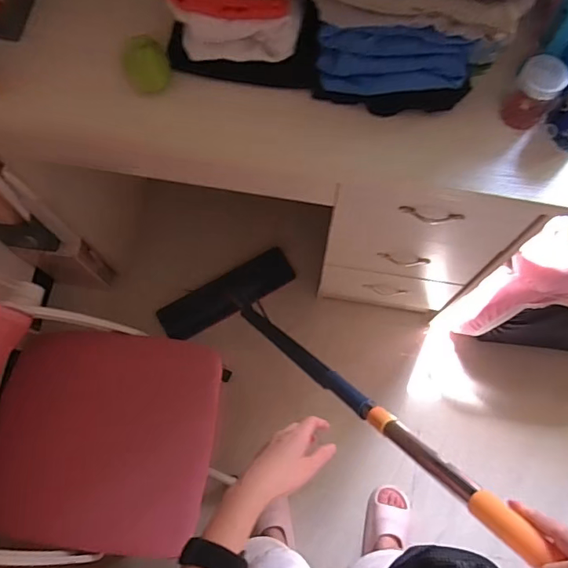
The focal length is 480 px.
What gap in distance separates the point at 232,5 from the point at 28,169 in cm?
54.9

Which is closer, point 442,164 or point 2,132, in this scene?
point 442,164

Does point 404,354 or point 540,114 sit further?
point 404,354

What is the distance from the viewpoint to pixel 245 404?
1499 mm

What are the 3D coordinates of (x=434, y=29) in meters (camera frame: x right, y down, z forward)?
(0.192, -0.314, 0.645)

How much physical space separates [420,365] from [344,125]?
81.8cm

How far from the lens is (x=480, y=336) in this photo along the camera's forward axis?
4.313 feet

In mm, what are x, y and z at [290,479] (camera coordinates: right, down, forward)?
(7, 192, 443)

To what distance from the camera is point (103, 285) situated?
58.17 inches

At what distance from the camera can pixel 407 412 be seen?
133.8cm

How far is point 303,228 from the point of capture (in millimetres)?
1445

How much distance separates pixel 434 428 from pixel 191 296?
81.8 centimetres

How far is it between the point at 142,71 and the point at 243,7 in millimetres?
175

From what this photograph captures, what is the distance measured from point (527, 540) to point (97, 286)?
1353 millimetres

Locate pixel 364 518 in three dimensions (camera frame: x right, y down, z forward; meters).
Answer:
(0.223, 0.652, 1.239)

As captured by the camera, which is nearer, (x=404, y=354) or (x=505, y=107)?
(x=505, y=107)

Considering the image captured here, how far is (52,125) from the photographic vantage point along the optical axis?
0.937 m

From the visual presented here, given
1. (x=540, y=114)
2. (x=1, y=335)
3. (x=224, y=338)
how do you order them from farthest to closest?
1. (x=224, y=338)
2. (x=1, y=335)
3. (x=540, y=114)

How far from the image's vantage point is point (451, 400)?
135.6 cm

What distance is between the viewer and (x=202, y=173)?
1006mm

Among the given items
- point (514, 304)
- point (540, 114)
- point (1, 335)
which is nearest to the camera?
point (540, 114)

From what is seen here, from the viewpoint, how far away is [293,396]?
56.49 inches

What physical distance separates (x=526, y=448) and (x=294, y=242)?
2.983 feet
